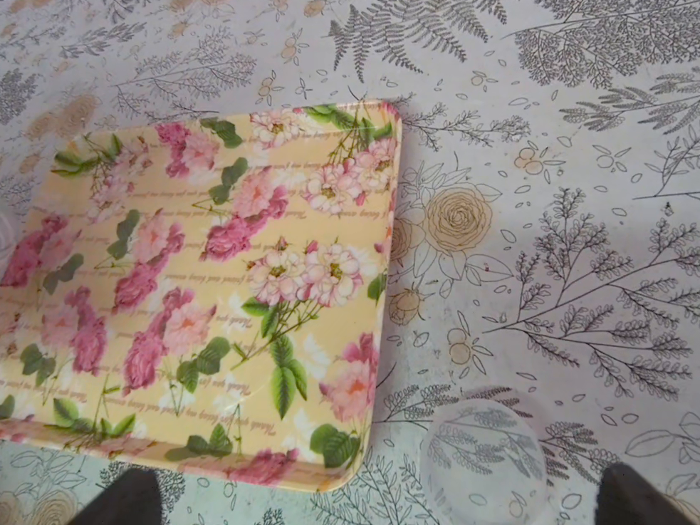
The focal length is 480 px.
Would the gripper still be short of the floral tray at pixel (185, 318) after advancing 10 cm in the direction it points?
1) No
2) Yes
2) Yes
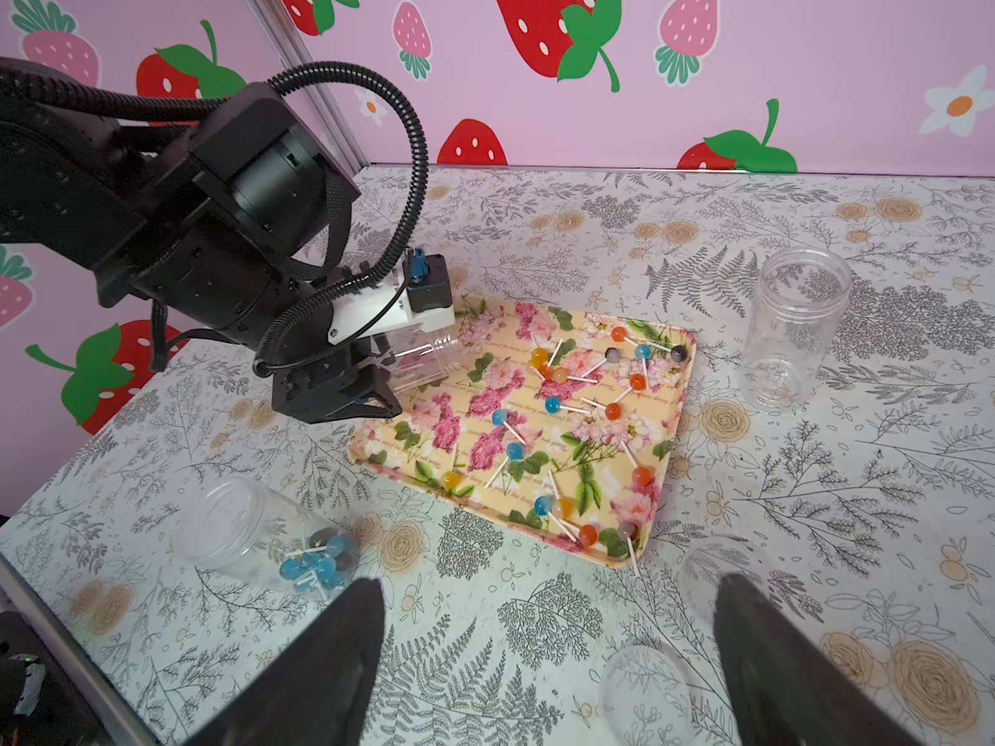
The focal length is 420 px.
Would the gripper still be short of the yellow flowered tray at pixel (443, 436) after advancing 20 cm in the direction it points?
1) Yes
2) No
1) Yes
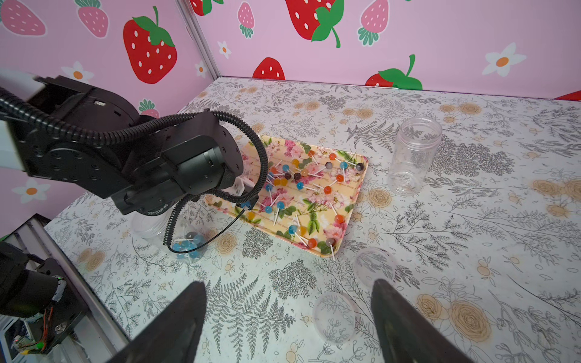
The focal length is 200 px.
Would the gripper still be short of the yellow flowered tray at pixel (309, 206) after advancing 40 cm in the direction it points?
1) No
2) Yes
1) No
